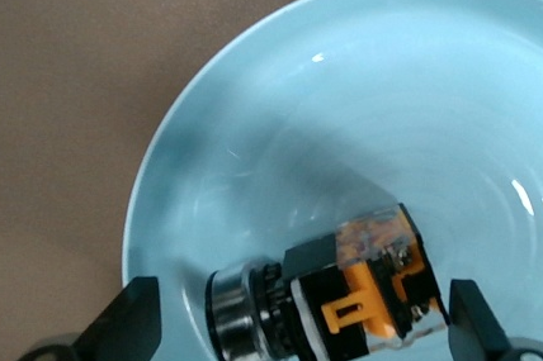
Along the gripper's pointing direction, the light blue plate located at (462,96) lies ahead of the fingertips by 7 millimeters.
Taken left-right from the claw, the light blue plate located at (462,96) is located 53 millimeters to the right.
In the gripper frame, the light blue plate located at (462,96)'s up/down displacement from the approach line is 70 millimeters up.
